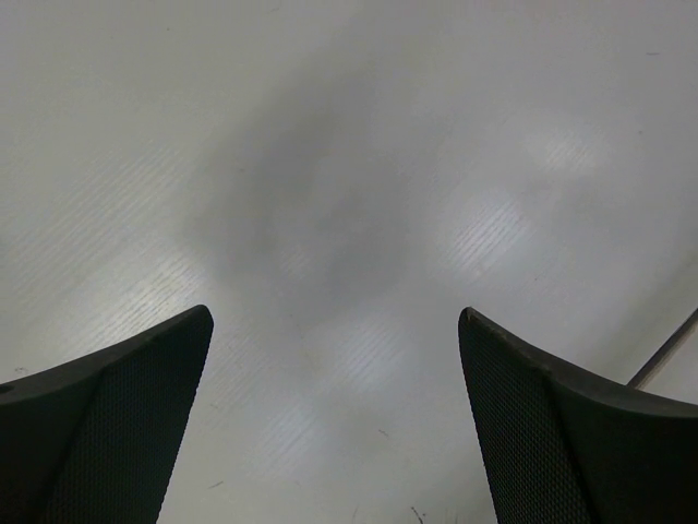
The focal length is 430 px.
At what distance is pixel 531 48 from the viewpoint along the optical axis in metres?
0.370

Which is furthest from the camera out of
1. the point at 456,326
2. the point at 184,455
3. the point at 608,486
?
the point at 456,326

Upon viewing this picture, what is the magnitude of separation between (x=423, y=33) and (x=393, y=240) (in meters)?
0.169

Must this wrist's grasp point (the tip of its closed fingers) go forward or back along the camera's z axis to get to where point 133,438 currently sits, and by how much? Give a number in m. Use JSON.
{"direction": "back", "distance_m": 0.053}

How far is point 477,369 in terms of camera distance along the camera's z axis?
0.125m

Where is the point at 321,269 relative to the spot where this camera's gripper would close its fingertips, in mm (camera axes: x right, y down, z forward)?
(-16, -14, 199)

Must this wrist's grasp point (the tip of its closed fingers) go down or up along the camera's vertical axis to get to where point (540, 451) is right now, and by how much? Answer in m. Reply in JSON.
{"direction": "down", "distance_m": 0.020}

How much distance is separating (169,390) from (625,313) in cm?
45.8

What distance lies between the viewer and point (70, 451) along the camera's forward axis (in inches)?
2.95

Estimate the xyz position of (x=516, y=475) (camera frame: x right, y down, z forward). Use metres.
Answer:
(0.037, 0.047, 0.095)

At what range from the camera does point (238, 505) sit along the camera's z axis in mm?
357

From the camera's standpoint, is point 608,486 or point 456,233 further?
point 456,233

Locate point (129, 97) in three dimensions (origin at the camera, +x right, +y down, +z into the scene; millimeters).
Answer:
(-155, -118, 299)

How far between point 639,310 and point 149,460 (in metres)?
0.481

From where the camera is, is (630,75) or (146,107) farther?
(630,75)

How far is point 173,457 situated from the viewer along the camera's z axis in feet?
0.390

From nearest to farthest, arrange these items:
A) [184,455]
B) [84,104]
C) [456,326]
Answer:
[84,104], [184,455], [456,326]

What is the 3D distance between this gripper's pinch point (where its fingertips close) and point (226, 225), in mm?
203

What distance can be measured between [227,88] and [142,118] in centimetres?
6.4

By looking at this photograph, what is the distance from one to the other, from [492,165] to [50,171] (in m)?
0.342

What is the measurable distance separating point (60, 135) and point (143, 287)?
0.118 metres

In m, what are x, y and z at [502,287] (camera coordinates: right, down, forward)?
(0.140, 0.020, 0.392)

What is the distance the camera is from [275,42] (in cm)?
31.8

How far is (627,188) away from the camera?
414 millimetres

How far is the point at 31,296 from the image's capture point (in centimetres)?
30.0

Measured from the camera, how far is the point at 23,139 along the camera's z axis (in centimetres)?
28.7

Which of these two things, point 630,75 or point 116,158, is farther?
point 630,75
